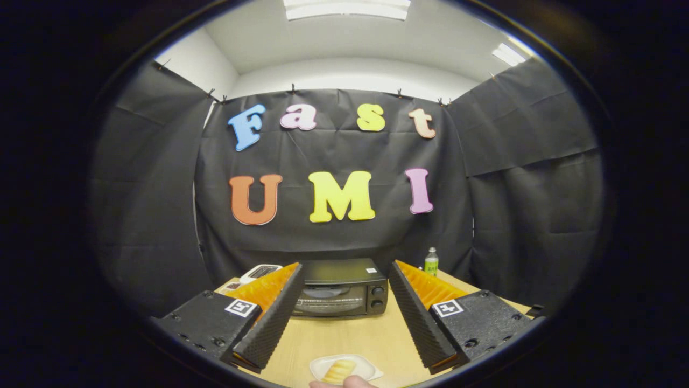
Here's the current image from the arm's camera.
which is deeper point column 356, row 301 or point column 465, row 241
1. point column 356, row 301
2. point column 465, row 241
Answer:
2
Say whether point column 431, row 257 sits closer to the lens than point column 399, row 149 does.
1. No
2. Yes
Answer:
2
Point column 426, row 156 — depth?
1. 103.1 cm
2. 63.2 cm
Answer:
1
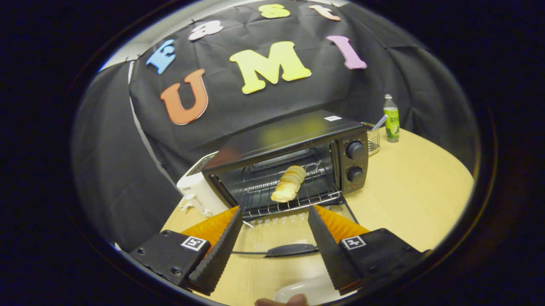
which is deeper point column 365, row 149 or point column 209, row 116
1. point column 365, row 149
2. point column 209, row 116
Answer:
2
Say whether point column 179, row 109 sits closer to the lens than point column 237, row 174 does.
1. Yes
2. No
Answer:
2
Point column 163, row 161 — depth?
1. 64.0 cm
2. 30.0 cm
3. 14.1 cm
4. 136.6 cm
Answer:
1
